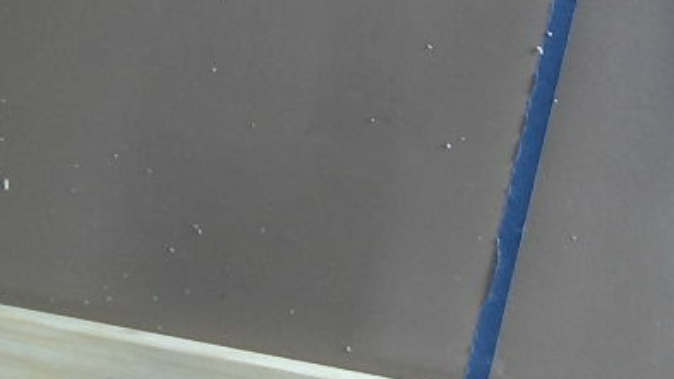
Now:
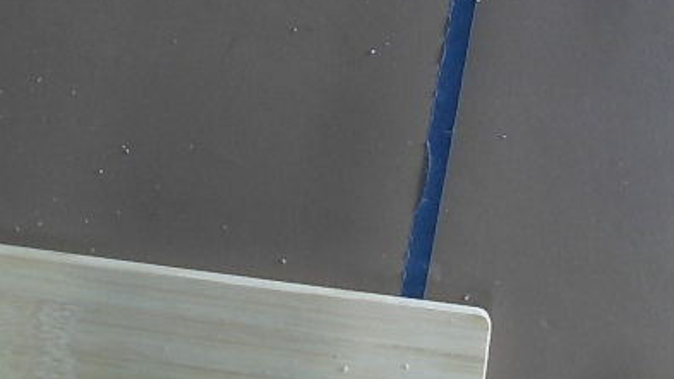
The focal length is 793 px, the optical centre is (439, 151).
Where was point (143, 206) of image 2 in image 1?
[212, 286]
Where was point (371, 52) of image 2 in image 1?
[446, 145]
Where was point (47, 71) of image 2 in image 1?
[124, 146]
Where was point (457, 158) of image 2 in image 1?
[526, 256]
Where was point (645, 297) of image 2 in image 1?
out of view
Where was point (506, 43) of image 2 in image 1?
[581, 145]
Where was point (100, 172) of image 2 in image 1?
[171, 250]
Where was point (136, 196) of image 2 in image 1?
[206, 276]
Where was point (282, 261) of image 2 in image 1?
[347, 349]
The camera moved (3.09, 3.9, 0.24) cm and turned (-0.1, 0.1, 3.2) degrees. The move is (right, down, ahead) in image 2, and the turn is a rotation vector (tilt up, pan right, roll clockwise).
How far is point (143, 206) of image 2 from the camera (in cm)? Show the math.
In image 1: (212, 286)
Lens distortion: small
With the camera's turn undone = (212, 286) rotated by (0.1, -0.1, -3.2) degrees = (218, 297)
Disparity in y = 297 - 206 = 91 px
Pixels from centre = 297 - 151 = 146 px
Depth = (focal length · move down - pixels from centre · move ahead) / disparity = (793 · 3.9 - 146 · 0.24) / 91 = (3092.7 - 35.04) / 91 = 3057.66 / 91 = 33.6 cm
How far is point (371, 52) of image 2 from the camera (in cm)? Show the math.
In image 1: (446, 145)
Lens distortion: small
With the camera's turn undone = (446, 145) rotated by (0.1, -0.1, -3.2) degrees = (444, 143)
Disparity in y = 143 - 52 = 91 px
Pixels from centre = 143 - 151 = -8 px
Depth = (focal length · move down - pixels from centre · move ahead) / disparity = (793 · 3.9 - (-8) · 0.24) / 91 = (3092.7 - (-1.92)) / 91 = 3094.62 / 91 = 34.0 cm
